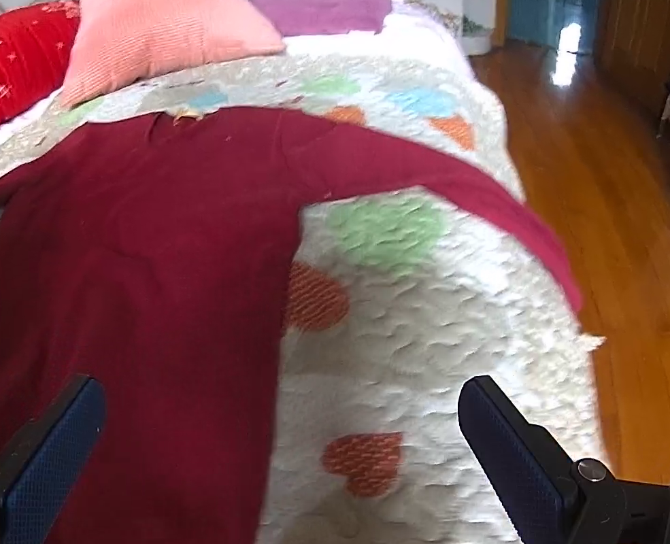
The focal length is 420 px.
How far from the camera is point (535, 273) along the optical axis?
281 mm

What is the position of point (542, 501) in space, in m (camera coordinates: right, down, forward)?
(0.044, 0.046, 0.069)

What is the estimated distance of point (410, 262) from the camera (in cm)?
27.4

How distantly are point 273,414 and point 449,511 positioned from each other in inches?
3.84

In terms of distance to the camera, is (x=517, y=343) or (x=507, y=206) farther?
(x=507, y=206)

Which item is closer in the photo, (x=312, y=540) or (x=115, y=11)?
(x=312, y=540)

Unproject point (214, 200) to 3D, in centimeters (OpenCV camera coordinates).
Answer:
(-9.5, -5.6, 31.9)

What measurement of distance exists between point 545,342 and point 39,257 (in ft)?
1.226

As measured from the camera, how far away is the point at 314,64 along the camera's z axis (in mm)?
583

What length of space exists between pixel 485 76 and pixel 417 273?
7.348 feet

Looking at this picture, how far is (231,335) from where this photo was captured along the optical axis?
0.755ft

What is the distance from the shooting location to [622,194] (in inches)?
50.35

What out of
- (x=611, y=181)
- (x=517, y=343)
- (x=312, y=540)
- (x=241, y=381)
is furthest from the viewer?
(x=611, y=181)

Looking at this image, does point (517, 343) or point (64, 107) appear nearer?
point (517, 343)

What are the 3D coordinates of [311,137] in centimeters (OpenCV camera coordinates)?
(-1.9, -12.0, 36.4)

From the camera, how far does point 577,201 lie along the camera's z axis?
123.9cm

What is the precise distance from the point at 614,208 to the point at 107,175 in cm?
148.5

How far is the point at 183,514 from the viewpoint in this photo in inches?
6.20

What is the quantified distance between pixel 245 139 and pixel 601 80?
9.564ft

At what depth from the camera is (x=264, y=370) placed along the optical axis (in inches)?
8.44

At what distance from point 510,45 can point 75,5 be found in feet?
9.675

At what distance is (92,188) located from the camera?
34.4 cm

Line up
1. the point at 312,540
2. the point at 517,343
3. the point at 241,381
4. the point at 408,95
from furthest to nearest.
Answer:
1. the point at 408,95
2. the point at 517,343
3. the point at 241,381
4. the point at 312,540
